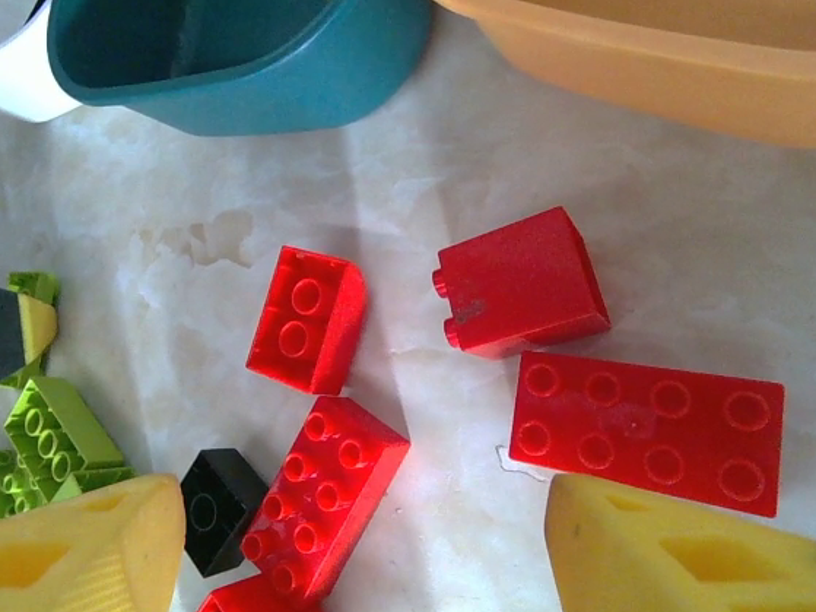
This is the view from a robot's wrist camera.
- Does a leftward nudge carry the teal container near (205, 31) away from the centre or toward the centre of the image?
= away from the centre
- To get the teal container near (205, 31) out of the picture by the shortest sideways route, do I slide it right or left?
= left
